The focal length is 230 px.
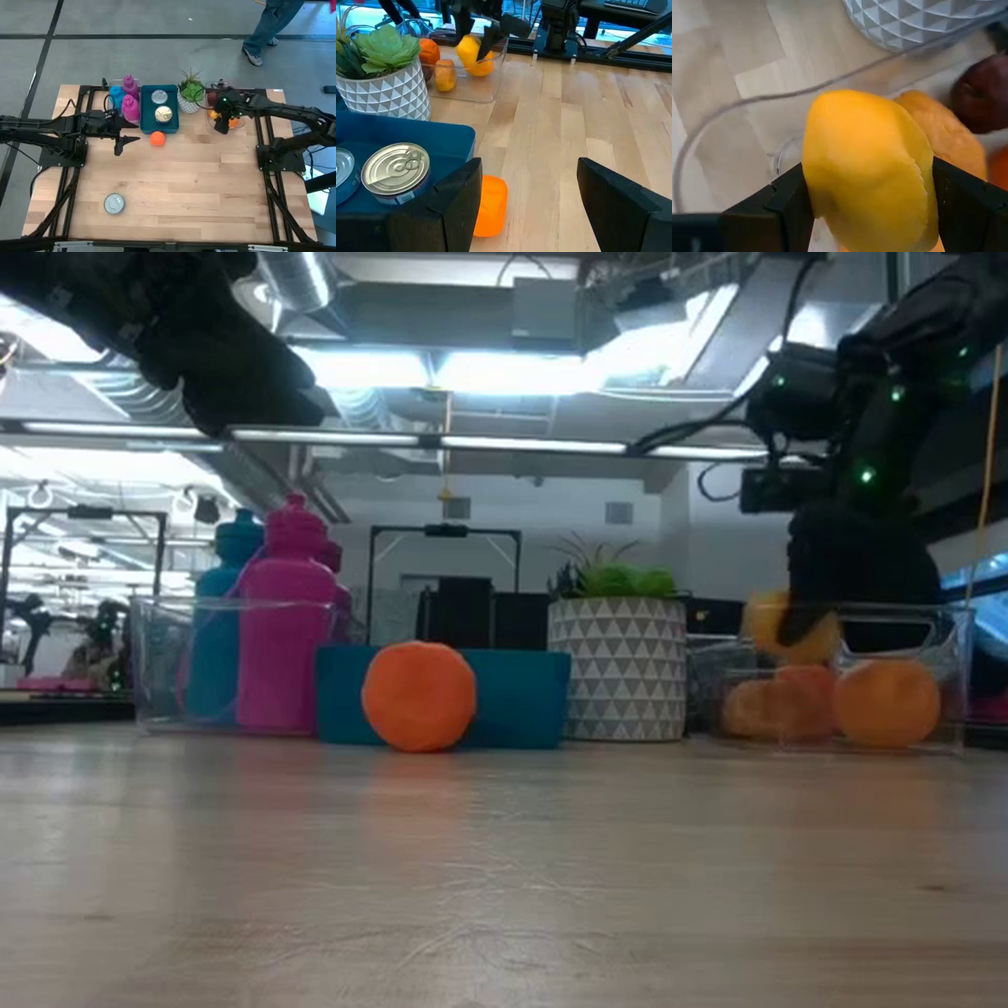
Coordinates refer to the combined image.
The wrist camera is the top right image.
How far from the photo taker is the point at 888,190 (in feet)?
0.256

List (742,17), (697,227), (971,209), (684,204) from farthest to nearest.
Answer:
(742,17), (684,204), (971,209), (697,227)

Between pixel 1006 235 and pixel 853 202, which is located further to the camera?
pixel 853 202

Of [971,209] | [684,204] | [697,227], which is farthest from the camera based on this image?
[684,204]

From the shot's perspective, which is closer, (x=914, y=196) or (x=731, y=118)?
(x=914, y=196)

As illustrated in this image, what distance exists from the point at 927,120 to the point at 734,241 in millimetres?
135

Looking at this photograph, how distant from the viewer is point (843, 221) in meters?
0.085

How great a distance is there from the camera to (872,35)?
0.195 metres

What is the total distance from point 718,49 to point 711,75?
0.075 ft

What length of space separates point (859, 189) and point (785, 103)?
0.133m

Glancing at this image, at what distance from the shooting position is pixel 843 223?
0.282ft

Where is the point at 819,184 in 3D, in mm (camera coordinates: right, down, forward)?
(-7, 21, 83)

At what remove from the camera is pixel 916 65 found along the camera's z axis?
0.211 meters

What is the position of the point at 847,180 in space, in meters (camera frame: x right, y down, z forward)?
(0.003, 0.019, 0.079)

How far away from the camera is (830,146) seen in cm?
8.1

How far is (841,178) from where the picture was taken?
3.11 inches

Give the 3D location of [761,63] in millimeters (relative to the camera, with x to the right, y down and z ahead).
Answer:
(-66, -52, 196)

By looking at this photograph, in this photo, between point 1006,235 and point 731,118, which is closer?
point 1006,235

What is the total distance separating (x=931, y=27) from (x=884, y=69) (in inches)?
2.41

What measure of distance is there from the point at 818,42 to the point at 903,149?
15.4 cm

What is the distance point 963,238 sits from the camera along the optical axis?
7.1 cm

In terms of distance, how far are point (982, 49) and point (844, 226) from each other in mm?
224

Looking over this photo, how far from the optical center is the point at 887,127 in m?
0.081
